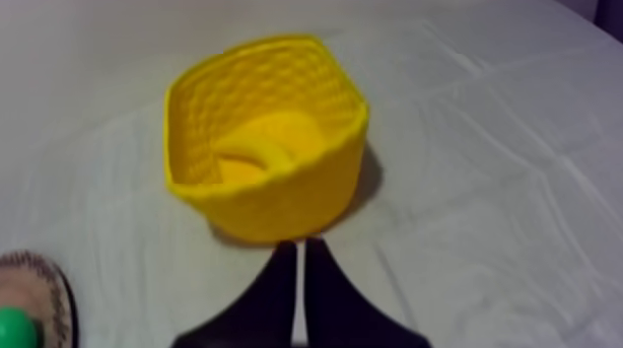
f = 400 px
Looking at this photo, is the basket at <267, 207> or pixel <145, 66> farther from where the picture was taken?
pixel <145, 66>
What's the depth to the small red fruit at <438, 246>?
not in the image
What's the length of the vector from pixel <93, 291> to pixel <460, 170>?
roughly 41.5 cm
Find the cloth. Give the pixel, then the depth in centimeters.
<490, 192>, 36.8 cm
